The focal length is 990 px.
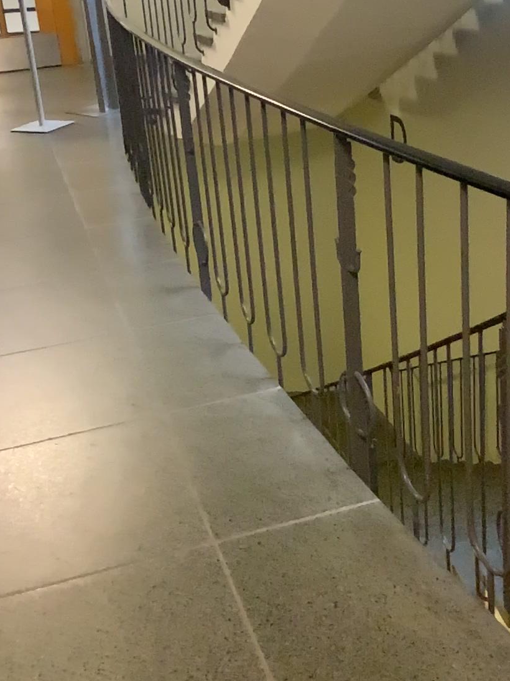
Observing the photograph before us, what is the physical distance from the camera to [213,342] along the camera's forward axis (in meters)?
3.38

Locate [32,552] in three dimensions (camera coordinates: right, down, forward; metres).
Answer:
(-0.52, 0.49, 2.40)

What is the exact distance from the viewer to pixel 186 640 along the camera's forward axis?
208cm

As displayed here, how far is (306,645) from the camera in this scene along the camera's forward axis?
6.67 ft

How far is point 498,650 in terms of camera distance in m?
1.96

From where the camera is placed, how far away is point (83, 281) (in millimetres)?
4070

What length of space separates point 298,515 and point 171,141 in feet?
6.39

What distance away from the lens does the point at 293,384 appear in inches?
115

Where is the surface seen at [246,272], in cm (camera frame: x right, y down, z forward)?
(-3, -22, 321)

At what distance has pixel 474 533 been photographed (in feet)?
11.5

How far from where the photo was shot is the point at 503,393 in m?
2.21

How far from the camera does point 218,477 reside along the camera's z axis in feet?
8.64

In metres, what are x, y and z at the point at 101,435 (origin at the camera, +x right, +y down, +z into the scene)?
(-0.44, 0.27, 2.89)
